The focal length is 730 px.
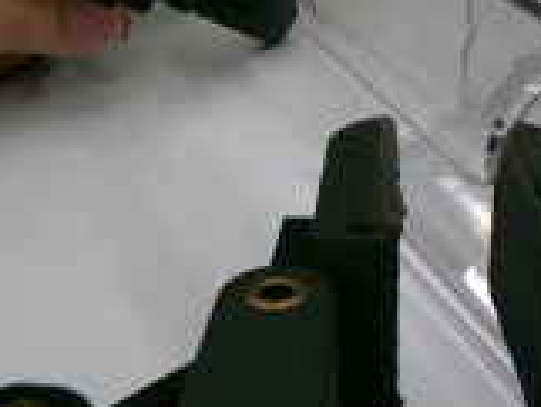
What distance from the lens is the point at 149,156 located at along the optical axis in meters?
0.26

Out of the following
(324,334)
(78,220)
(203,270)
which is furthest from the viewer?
(78,220)

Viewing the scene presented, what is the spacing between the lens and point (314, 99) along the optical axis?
0.27 m

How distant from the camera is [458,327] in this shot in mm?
188

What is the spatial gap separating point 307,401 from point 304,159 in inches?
7.44

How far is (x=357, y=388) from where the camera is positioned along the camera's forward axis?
0.08 meters

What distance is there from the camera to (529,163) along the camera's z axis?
8.7 centimetres

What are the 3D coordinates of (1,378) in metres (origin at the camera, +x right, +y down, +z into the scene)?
(-0.069, 0.045, 0.207)

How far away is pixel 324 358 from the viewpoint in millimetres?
64

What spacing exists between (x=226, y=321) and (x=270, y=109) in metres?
0.20

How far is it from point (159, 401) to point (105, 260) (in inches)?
6.39

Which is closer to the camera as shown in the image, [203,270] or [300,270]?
[300,270]

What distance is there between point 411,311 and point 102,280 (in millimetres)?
91

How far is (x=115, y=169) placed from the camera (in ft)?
0.85

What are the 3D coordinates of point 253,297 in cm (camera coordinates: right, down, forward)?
(-0.1, 0.9, 7.3)

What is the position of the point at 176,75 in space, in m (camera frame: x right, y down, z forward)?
(-0.035, -0.050, 0.291)

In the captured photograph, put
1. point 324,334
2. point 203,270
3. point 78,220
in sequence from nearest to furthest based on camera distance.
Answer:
1. point 324,334
2. point 203,270
3. point 78,220

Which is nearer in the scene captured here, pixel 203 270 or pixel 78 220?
pixel 203 270

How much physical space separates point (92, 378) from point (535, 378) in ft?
0.47

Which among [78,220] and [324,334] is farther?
[78,220]

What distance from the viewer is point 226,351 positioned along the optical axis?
0.07 metres

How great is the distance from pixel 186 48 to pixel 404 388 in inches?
6.98

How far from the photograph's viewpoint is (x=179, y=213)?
23.7 cm
